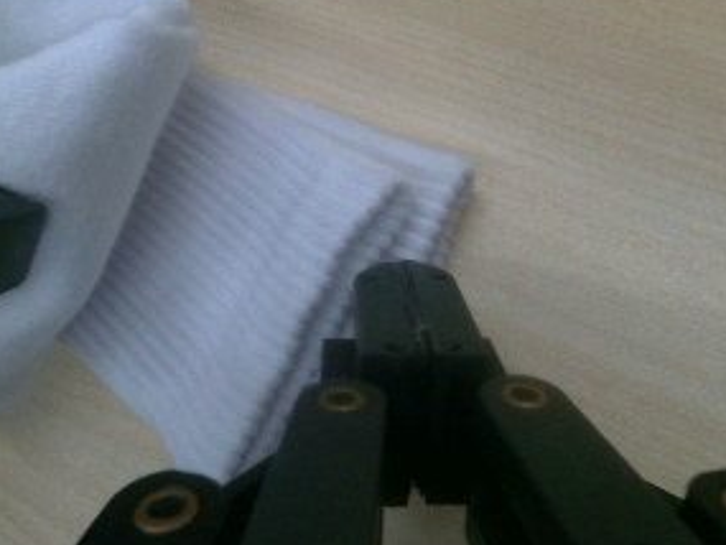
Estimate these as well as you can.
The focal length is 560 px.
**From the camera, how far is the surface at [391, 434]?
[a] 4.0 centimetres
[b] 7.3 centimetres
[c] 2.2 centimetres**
[b]

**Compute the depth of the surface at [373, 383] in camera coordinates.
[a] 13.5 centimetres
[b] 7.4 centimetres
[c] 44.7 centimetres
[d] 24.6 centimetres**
[b]

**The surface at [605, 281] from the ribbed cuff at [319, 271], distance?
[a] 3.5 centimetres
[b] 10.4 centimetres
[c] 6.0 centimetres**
[c]

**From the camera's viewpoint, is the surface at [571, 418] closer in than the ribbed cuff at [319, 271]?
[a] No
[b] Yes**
[b]

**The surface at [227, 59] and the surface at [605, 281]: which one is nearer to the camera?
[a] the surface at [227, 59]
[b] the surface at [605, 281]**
[b]

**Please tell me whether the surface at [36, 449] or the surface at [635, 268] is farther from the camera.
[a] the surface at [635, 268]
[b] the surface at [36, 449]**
[b]

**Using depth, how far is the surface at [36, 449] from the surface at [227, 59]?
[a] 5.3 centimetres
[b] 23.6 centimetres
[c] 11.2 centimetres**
[c]

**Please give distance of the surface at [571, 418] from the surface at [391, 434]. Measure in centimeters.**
2.3 centimetres

